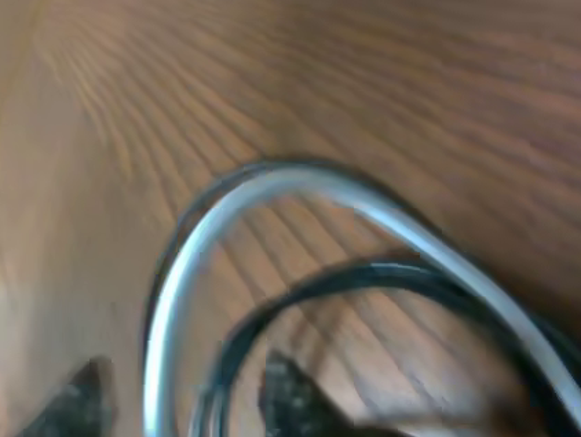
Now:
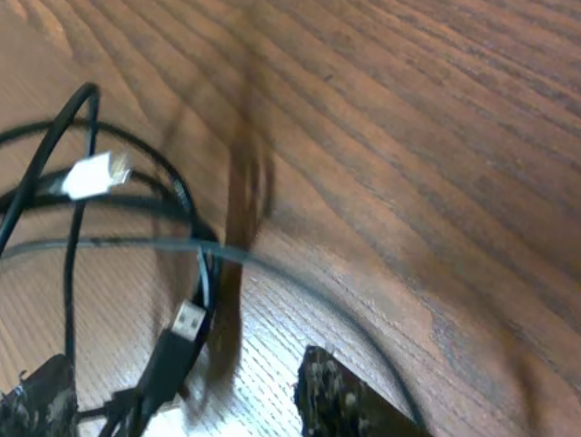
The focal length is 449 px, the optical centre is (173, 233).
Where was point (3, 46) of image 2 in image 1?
[90, 170]
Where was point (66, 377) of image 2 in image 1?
on the gripper
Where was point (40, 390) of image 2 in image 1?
on the gripper
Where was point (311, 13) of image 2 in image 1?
[339, 128]
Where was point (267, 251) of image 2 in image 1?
out of view
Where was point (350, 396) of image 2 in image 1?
on the gripper
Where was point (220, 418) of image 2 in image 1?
out of view
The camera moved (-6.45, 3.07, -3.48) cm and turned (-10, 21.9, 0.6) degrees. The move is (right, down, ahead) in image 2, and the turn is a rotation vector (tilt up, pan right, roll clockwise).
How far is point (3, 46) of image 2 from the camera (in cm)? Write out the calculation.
Same point in image 1: (90, 170)
Lens distortion: small
With the camera's turn undone = (90, 170) rotated by (10, -21.9, -0.6) degrees = (-123, 70)
Parallax in x = -123 - 3 = -126 px
Pixels from centre = -123 - 173 = -296 px
Depth = (focal length * move right - pixels from centre * move ahead) / parallax = (449 * (-6.45) - (-296) * (-3.48)) / (-126) = (-2896.05 - 1030.08) / (-126) = -3926.13 / (-126) = 31.2 cm
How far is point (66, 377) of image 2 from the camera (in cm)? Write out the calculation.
Same point in image 1: it moves with the camera, so can't triangulate
Depth ~ 9.3 cm
